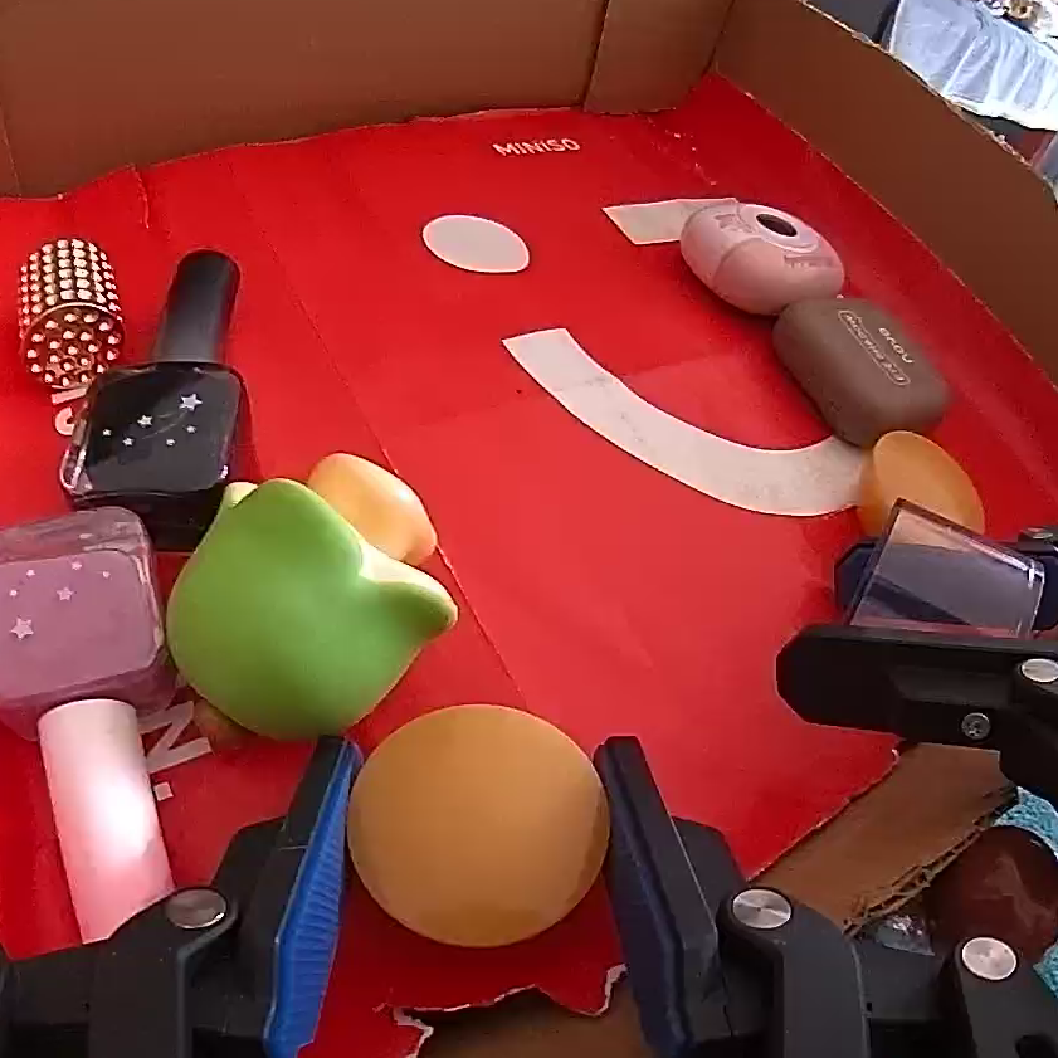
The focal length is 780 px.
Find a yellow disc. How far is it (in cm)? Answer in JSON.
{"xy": [476, 818], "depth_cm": 10.2}
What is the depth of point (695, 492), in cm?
17.5
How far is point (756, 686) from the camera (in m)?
0.15
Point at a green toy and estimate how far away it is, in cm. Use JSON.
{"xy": [293, 625], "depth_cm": 10.7}
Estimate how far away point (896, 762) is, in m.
0.14
